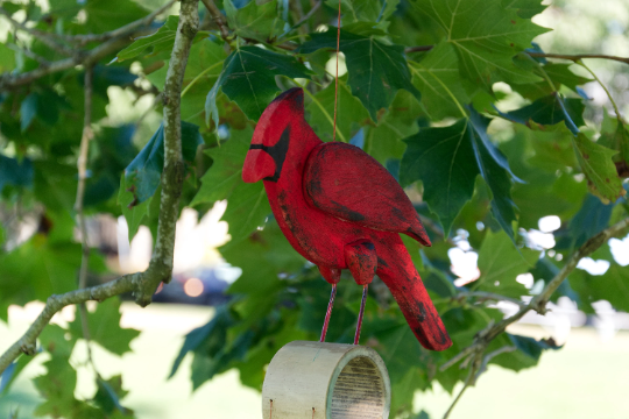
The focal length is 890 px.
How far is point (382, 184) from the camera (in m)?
0.597
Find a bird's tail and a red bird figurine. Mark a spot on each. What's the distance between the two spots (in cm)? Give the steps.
Bird's tail: pixel (411, 295), depth ≈ 61.6 cm
Red bird figurine: pixel (340, 212), depth ≈ 57.9 cm
Difference in the image plane ≈ 7.6 cm
Depth difference = 61.6 − 57.9 = 3.7 cm
Distance = √(difference in the image plane² + depth difference²) = √(7.6² + 3.7²) = 8.5 cm
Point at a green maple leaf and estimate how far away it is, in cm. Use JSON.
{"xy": [458, 170], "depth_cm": 68.3}
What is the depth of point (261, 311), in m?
0.999
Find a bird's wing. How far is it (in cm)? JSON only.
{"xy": [359, 191], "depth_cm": 58.4}
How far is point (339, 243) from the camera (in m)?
0.594
